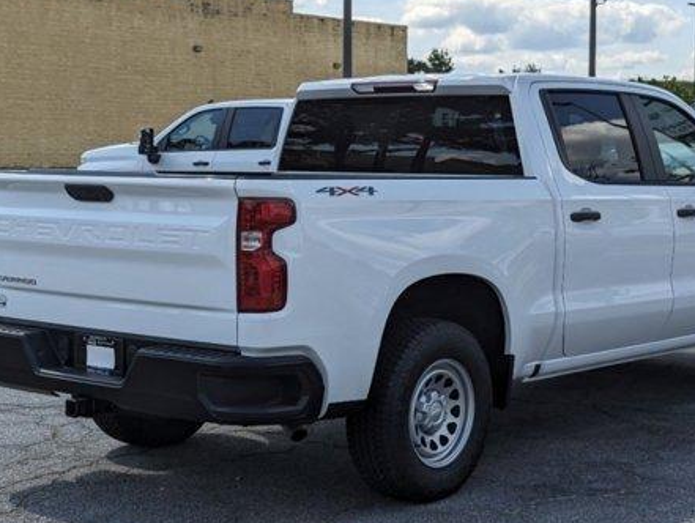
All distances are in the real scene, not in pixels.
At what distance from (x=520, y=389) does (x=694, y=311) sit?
156 centimetres

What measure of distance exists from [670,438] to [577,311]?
1.07 m

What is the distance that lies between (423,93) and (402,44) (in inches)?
1997

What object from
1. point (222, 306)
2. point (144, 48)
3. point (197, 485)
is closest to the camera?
point (222, 306)

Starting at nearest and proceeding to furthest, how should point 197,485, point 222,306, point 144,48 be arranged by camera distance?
1. point 222,306
2. point 197,485
3. point 144,48

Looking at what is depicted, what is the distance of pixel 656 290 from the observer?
7352 mm

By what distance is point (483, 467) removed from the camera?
673cm

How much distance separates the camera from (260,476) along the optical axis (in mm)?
6628

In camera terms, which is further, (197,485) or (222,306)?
(197,485)

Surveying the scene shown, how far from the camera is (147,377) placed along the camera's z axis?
5603 mm

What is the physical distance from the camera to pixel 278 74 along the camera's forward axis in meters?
53.0

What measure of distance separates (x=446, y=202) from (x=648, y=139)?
6.38 ft

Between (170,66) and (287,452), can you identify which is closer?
(287,452)

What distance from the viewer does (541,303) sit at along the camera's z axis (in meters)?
6.62

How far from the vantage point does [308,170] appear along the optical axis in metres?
7.59

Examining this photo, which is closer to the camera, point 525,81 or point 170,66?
point 525,81

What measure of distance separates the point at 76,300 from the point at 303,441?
180 cm

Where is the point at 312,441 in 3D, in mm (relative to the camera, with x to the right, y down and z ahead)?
(-186, 970, 7339)

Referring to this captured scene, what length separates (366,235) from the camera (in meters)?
5.68

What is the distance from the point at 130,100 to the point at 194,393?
1715 inches

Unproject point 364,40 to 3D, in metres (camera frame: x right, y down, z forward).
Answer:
(0.70, -8.97, 55.23)

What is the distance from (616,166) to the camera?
285 inches

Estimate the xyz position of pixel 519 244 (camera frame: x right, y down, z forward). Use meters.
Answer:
(0.81, -0.08, 6.44)
